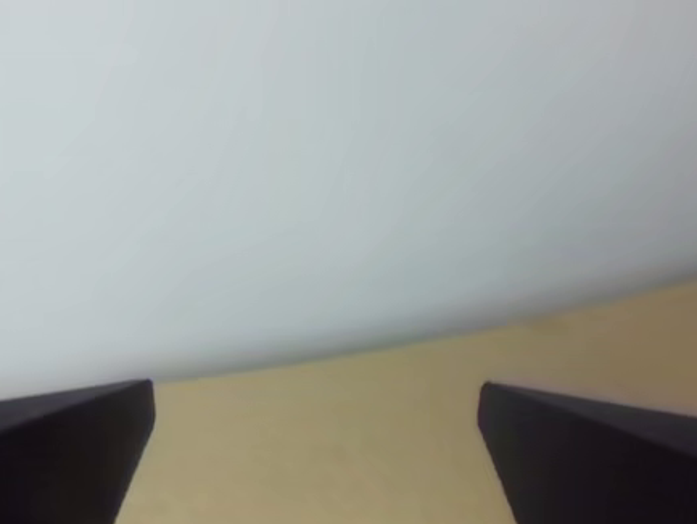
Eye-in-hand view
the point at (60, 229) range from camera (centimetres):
66
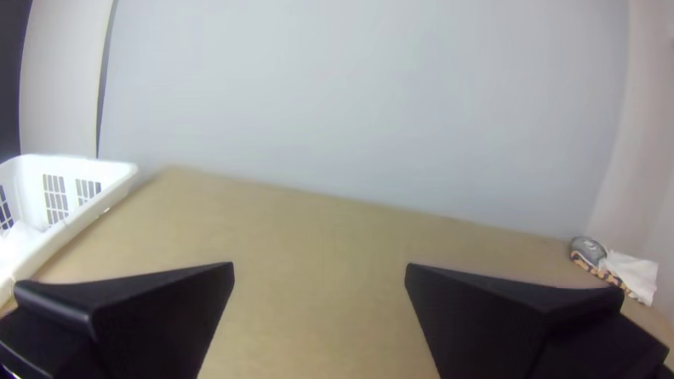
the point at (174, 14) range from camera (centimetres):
61
